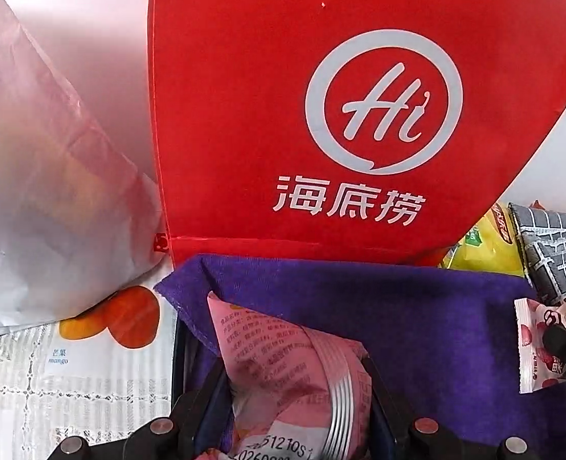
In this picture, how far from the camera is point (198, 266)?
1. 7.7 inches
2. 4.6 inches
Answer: 1
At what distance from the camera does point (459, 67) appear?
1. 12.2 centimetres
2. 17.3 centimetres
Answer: 1
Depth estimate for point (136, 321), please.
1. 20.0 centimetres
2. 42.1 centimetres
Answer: 1
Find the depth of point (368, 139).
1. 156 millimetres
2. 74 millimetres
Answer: 1
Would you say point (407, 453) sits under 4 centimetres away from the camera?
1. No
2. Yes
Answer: 1
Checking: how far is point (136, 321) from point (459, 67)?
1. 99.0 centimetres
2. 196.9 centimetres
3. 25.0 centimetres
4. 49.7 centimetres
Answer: 3
